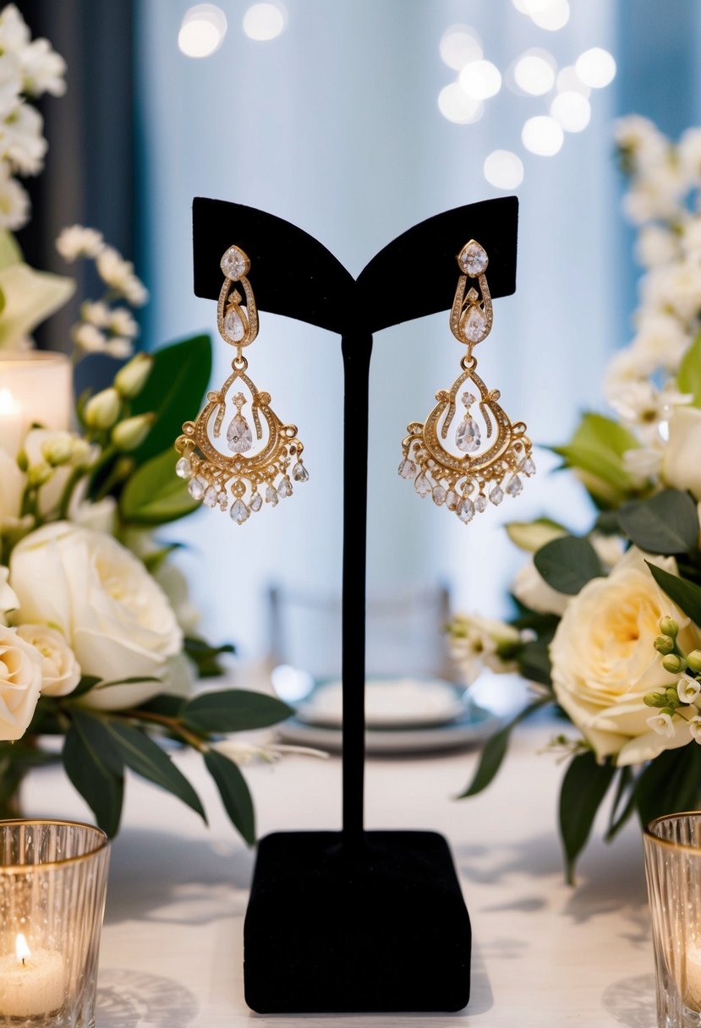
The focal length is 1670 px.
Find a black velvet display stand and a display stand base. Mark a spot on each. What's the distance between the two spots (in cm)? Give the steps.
Black velvet display stand: pixel (353, 875), depth ~ 39.0 cm
Display stand base: pixel (354, 924), depth ~ 38.0 cm
Gap in the image plane ~ 0.9 cm
Depth gap = 39.0 - 38.0 = 1.0 cm
Distance = sqrt(gap in the image plane**2 + depth gap**2) = sqrt(0.9**2 + 1.0**2) = 1.3 cm
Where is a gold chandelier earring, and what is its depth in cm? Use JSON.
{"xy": [471, 433], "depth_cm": 38.5}
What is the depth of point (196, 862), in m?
0.478
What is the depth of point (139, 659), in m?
0.425
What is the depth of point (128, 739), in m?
0.435
